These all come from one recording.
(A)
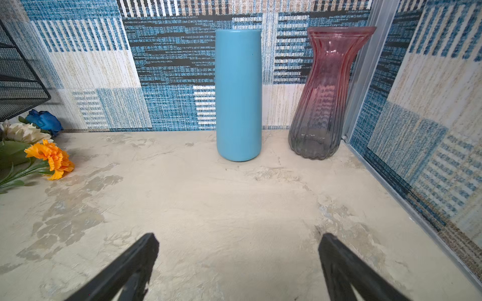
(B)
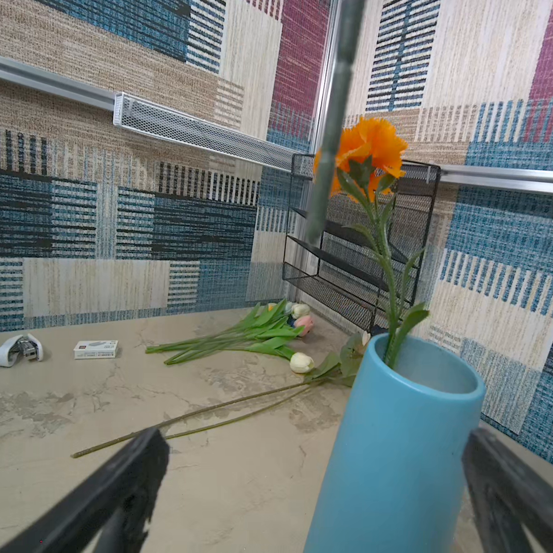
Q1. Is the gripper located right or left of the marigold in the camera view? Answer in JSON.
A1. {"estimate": "left"}

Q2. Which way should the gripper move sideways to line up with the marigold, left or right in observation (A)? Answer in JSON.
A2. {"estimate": "left"}

